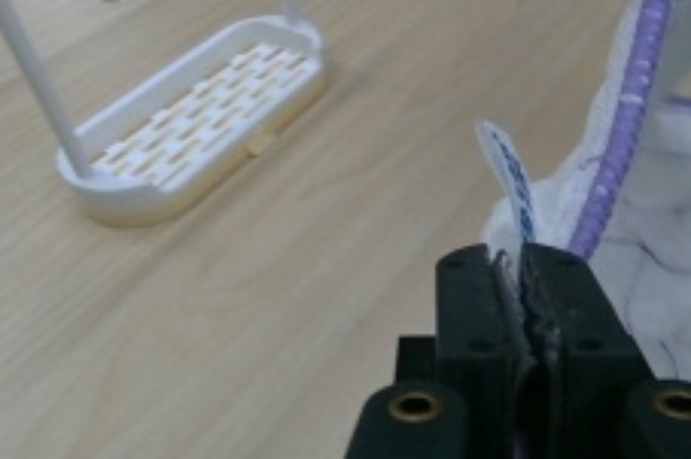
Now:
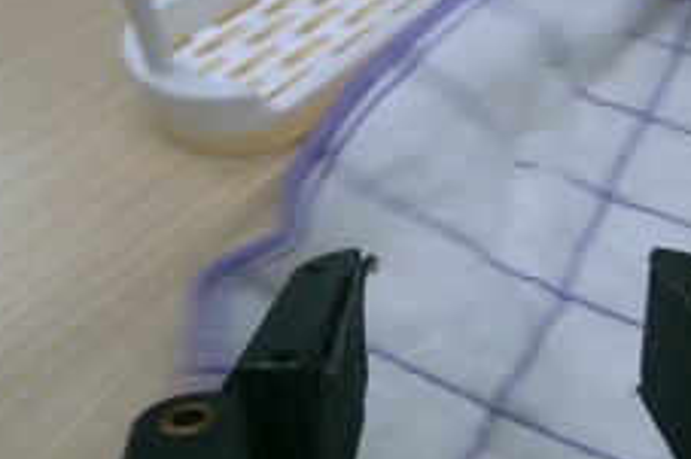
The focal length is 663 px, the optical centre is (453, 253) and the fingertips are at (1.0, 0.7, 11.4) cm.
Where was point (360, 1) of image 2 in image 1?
[222, 111]
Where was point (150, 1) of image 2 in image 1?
[72, 131]
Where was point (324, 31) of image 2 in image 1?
[197, 135]
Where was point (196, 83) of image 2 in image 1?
[111, 181]
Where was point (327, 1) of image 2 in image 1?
[198, 114]
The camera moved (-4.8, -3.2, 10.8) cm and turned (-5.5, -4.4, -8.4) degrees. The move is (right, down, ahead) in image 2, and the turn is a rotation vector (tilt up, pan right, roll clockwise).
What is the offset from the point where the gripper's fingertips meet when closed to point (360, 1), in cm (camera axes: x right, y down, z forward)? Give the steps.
Match in image 1: (222, 111)
Lens distortion: small
Corrected for the turn = (222, 111) rotated by (5.5, 4.4, 8.4) degrees = (300, 18)
Disparity in x = 300 − 360 = -60 px
Pixels from centre = 300 − 453 = -153 px
Depth = (focal length × move right − pixels from centre × move ahead) / disparity = (663 × (-4.8) − (-153) × 10.8) / (-60) = (-3182.4 − (-1652.4)) / (-60) = -1530 / (-60) = 25.5 cm
Right of the camera = (x − centre x) × depth / focal length = (360 − 453) × 25.5 / 663 = -3.6 cm
Down from the camera = (y − centre y) × depth / focal length = (1 − 253) × 25.5 / 663 = -9.7 cm
From the fingertips = (right, down, depth) − fingertips = (-3.6, -9.7, 25.5) − (1.0, 0.7, 11.4) = (-4.6, -10.4, 14.1) cm
Is that point where the fingertips would close? no
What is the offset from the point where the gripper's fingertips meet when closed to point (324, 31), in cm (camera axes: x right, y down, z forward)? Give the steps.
Match in image 1: (197, 135)
Lens distortion: small
Corrected for the turn = (197, 135) rotated by (5.5, 4.4, 8.4) degrees = (273, 39)
Disparity in x = 273 − 324 = -51 px
Pixels from centre = 273 − 453 = -180 px
Depth = (focal length × move right − pixels from centre × move ahead) / disparity = (663 × (-4.8) − (-180) × 10.8) / (-51) = (-3182.4 − (-1944)) / (-51) = -1238.4 / (-51) = 24.3 cm
Right of the camera = (x − centre x) × depth / focal length = (324 − 453) × 24.3 / 663 = -4.7 cm
Down from the camera = (y − centre y) × depth / focal length = (31 − 253) × 24.3 / 663 = -8.1 cm
From the fingertips = (right, down, depth) − fingertips = (-4.7, -8.1, 24.3) − (1.0, 0.7, 11.4) = (-5.7, -8.8, 12.9) cm
Is that point where the fingertips would close? no
